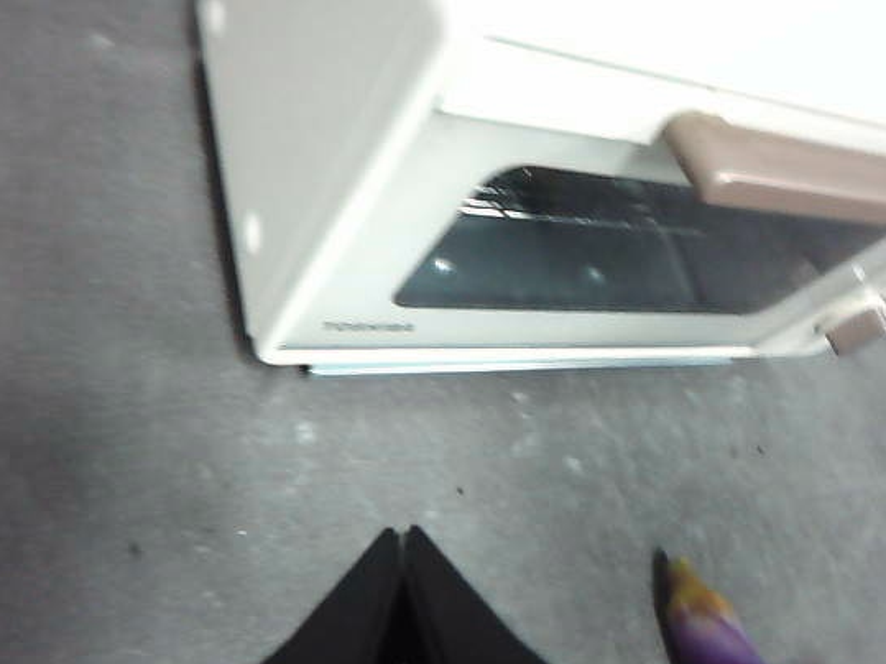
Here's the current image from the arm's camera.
- remaining stroke from the fingertips to the handle: 113 mm
- the handle lateral offset from jaws: 94 mm right
